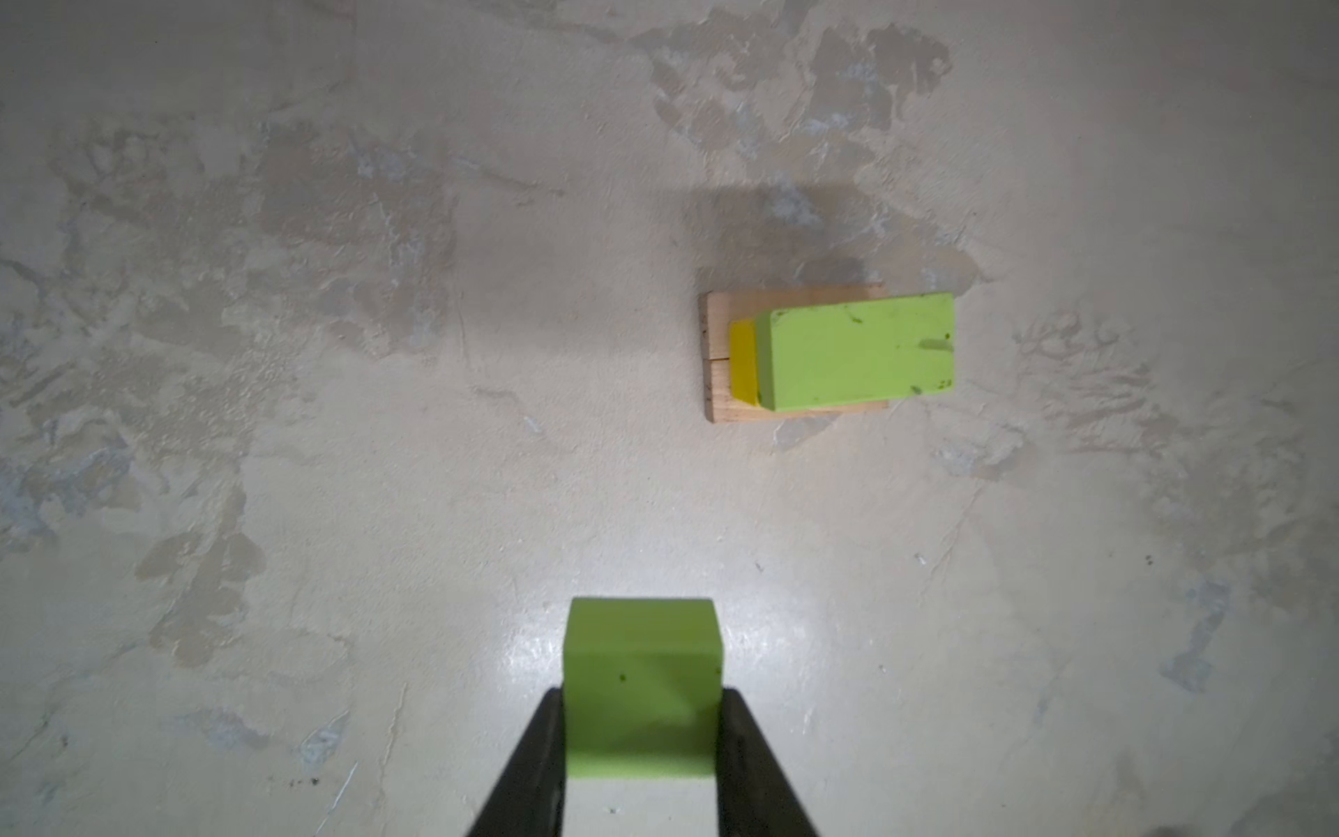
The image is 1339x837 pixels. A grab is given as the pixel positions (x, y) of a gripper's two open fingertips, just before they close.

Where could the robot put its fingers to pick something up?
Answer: [[819, 276], [824, 425]]

